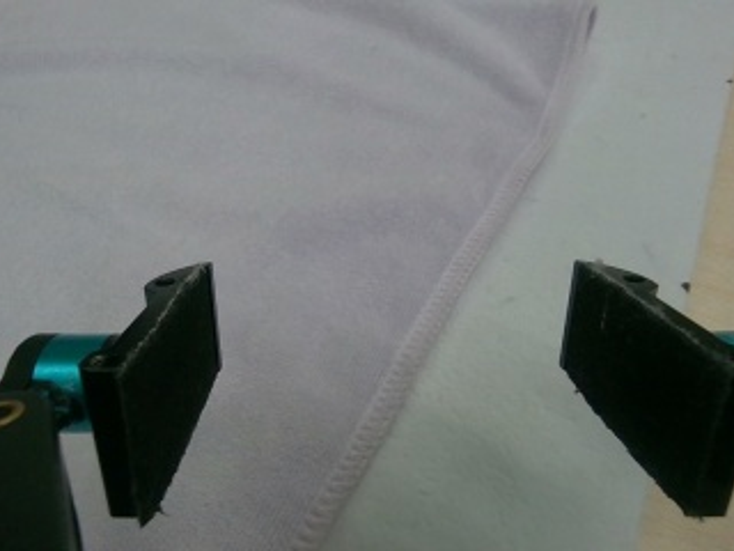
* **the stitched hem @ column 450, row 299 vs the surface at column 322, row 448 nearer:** The surface at column 322, row 448
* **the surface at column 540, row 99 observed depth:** 22.1 centimetres
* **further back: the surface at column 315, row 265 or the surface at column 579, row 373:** The surface at column 315, row 265
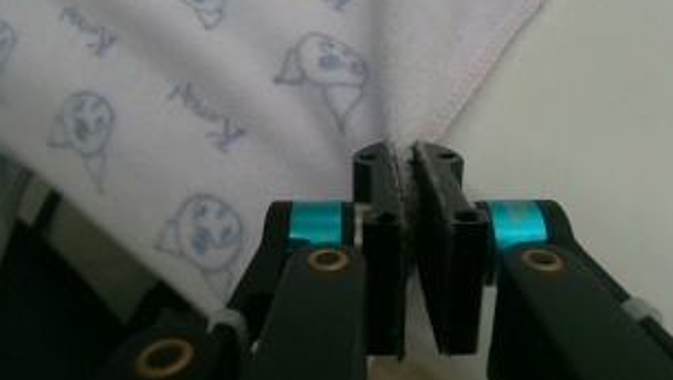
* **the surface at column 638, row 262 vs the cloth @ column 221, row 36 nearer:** The surface at column 638, row 262
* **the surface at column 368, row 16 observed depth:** 13.0 centimetres
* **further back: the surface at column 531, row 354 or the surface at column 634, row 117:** The surface at column 634, row 117
